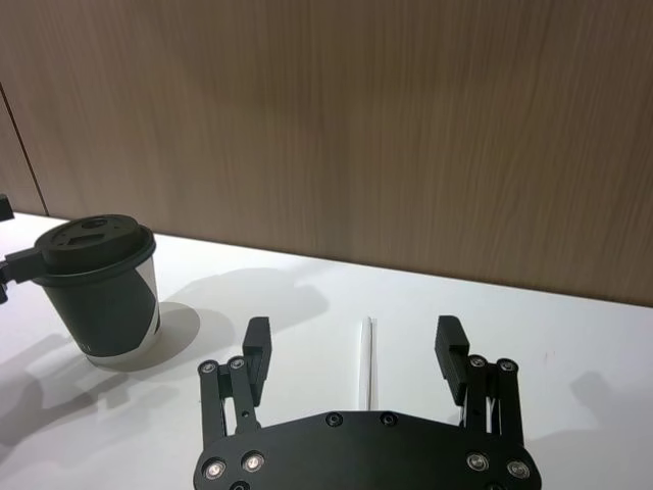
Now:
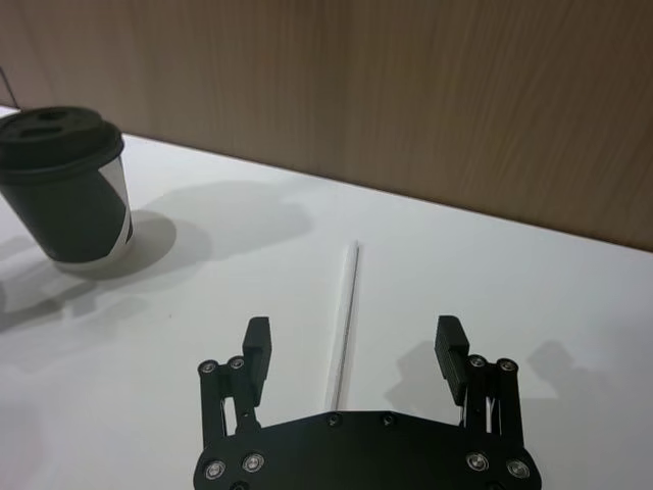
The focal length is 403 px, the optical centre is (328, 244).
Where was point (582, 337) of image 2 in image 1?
[597, 394]
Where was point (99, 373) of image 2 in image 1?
[134, 462]
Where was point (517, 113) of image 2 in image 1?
[502, 191]
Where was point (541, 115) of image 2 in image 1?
[523, 191]
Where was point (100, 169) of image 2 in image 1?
[136, 268]
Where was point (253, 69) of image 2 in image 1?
[264, 170]
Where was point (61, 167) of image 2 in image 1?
[104, 269]
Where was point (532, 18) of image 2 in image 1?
[501, 114]
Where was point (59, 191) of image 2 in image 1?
[101, 290]
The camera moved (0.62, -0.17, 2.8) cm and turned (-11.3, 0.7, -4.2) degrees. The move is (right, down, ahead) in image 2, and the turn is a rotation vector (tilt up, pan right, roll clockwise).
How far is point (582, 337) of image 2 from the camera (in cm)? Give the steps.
In image 1: (597, 394)
Lens distortion: small
With the camera's turn undone = (597, 394) rotated by (11.3, -0.7, 4.2) degrees = (567, 325)
Disparity in x = 567 - 582 = -15 px
Pixels from centre = 567 - 328 = 239 px
Depth = (focal length * move right - pixels from centre * move ahead) / disparity = (403 * 0.62 - 239 * 2.8) / (-15) = (249.86 - 669.2) / (-15) = -419.34 / (-15) = 28.0 cm
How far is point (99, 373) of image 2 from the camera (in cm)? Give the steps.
In image 1: (134, 462)
Lens distortion: small
With the camera's turn undone = (134, 462) rotated by (11.3, -0.7, 4.2) degrees = (132, 356)
Disparity in x = 132 - 99 = 33 px
Pixels from centre = 132 - 328 = -196 px
Depth = (focal length * move right - pixels from centre * move ahead) / disparity = (403 * 0.62 - (-196) * 2.8) / 33 = (249.86 - (-548.8)) / 33 = 798.66 / 33 = 24.2 cm
